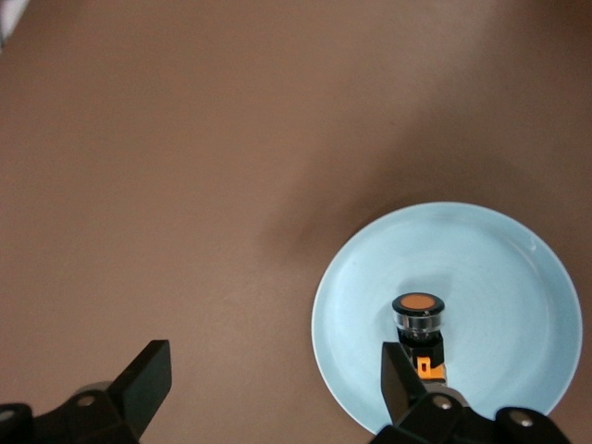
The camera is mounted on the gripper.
Q: Guess how far point column 516, row 271 is from the lens. Measure in metres.
A: 0.254 m.
Q: How far off is point column 79, row 275 from point column 208, row 181? Measure in metres.
A: 0.141 m.
Q: Is point column 323, row 339 less than 0.5 m from the camera? Yes or no?
A: Yes.
